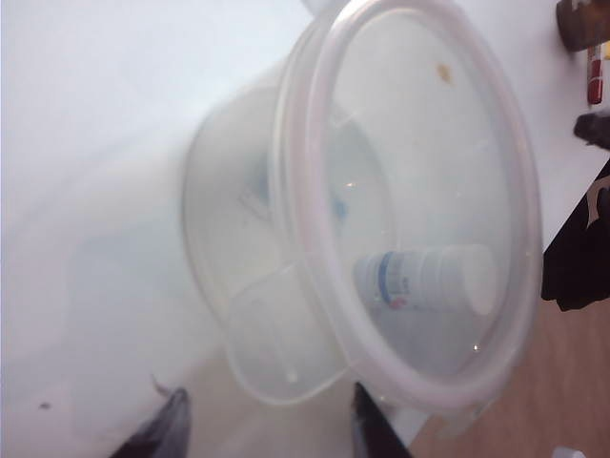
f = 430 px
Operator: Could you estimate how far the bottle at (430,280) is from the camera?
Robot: Roughly 19.9 cm.
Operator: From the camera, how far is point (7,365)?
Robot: Roughly 13.0 cm.
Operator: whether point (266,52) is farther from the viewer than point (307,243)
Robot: Yes.
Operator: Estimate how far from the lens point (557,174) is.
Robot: Roughly 48.8 cm.
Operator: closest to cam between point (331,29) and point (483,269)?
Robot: Point (331,29).
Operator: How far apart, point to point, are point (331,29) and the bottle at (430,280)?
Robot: Roughly 12.0 cm.
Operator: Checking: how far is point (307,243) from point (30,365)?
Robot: Roughly 9.7 cm.
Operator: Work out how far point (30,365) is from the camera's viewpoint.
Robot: Roughly 13.4 cm.
